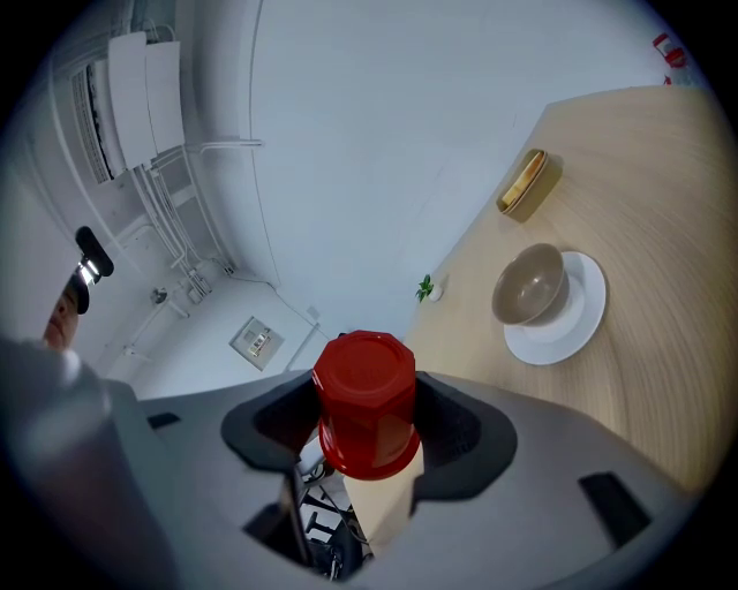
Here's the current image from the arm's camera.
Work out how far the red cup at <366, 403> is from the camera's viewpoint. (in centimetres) About 6.4 cm.
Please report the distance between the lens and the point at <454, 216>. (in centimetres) About 70.9 cm.
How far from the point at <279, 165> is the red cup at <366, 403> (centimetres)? About 129.9 cm.
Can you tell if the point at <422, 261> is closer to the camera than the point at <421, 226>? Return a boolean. False
